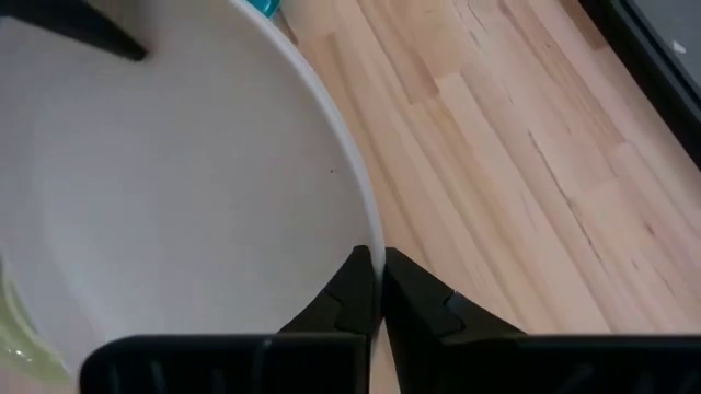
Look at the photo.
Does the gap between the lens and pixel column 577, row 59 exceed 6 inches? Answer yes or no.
Yes
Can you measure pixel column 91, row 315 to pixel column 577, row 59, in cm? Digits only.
37.2
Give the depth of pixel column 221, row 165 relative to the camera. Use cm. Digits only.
12.3
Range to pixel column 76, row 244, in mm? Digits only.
143
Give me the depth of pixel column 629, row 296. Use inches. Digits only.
9.5
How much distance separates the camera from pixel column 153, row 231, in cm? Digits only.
13.9
